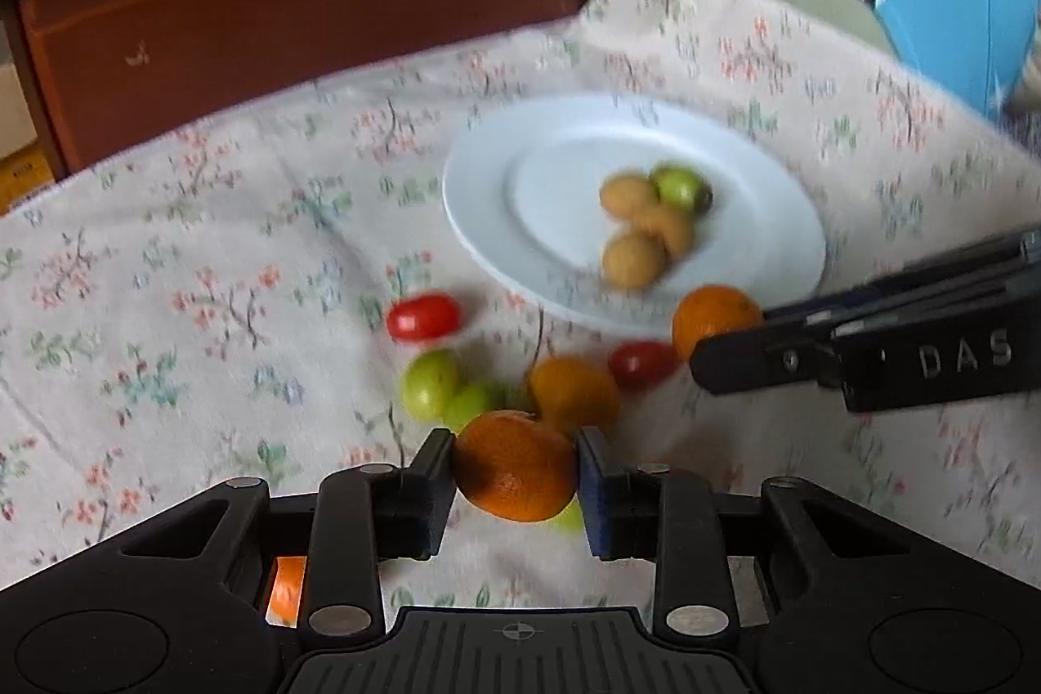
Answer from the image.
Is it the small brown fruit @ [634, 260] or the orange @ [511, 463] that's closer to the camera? The orange
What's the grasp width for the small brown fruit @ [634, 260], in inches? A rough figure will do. 1 inch
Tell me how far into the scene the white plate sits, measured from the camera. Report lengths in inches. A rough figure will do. 13 inches
